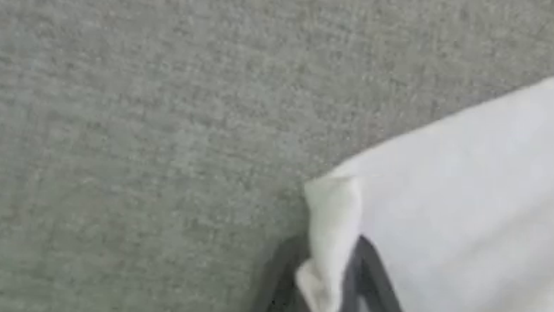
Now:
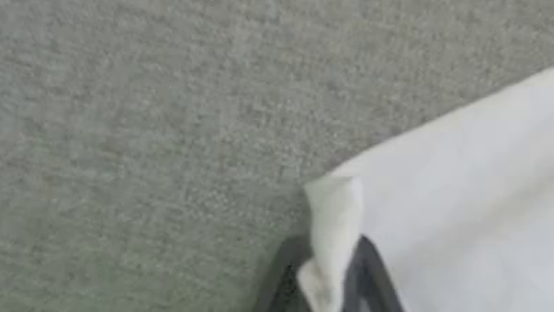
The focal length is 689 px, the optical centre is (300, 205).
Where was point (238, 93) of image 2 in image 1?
[183, 202]
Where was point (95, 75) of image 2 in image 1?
[25, 189]
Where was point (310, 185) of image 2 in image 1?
moved
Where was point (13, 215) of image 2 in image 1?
out of view
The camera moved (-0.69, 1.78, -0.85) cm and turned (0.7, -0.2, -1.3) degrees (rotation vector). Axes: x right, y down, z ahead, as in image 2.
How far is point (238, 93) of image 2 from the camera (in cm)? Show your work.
Same point in image 1: (183, 202)
Lens distortion: small
Corrected for the turn = (183, 202) rotated by (-0.7, 0.2, 1.3) degrees = (185, 208)
Shift in y = 208 − 93 = 115 px
Pixels from centre = 208 − 205 = 3 px
Depth = (focal length × move down − pixels from centre × move ahead) ÷ shift = (689 × 1.78 − 3 × (-0.85)) ÷ 115 = (1226.42 − (-2.55)) ÷ 115 = 1228.97 ÷ 115 = 10.7 cm
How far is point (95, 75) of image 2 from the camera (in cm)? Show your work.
Same point in image 1: (25, 189)
Lens distortion: small
Corrected for the turn = (25, 189) rotated by (-0.7, 0.2, 1.3) degrees = (28, 191)
Shift in y = 191 − 75 = 116 px
Pixels from centre = 191 − 205 = -14 px
Depth = (focal length × move down − pixels from centre × move ahead) ÷ shift = (689 × 1.78 − (-14) × (-0.85)) ÷ 116 = (1226.42 − 11.9) ÷ 116 = 1214.52 ÷ 116 = 10.5 cm
